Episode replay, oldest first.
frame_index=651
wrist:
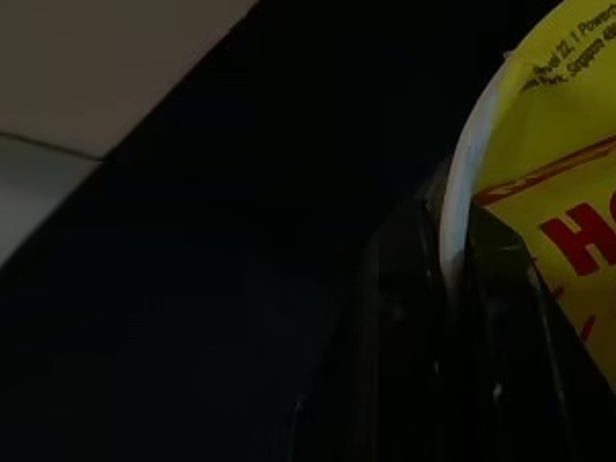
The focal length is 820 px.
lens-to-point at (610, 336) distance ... 0.138 m
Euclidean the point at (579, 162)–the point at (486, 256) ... 0.041 m
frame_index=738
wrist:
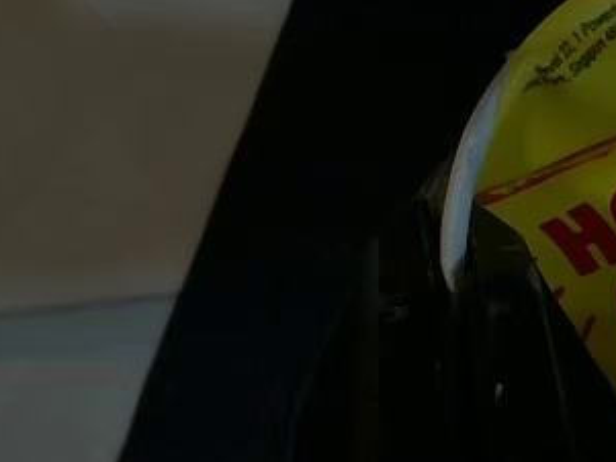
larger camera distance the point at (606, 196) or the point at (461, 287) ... the point at (606, 196)
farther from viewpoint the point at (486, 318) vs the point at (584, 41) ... the point at (584, 41)
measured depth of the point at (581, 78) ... 0.122 m
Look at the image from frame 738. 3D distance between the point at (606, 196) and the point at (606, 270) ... 0.015 m
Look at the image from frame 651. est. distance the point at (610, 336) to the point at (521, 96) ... 0.048 m
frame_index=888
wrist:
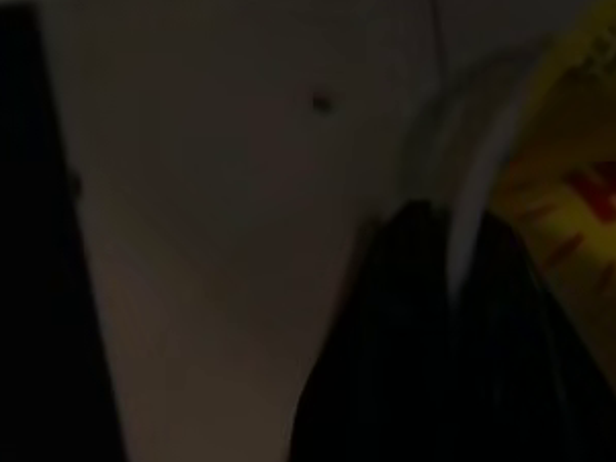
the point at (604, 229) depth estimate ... 0.145 m
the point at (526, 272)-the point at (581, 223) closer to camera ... the point at (526, 272)
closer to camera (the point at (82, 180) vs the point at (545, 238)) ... the point at (545, 238)
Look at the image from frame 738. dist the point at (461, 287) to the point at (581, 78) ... 0.053 m
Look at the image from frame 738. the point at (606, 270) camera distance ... 0.138 m
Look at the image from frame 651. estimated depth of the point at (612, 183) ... 0.122 m
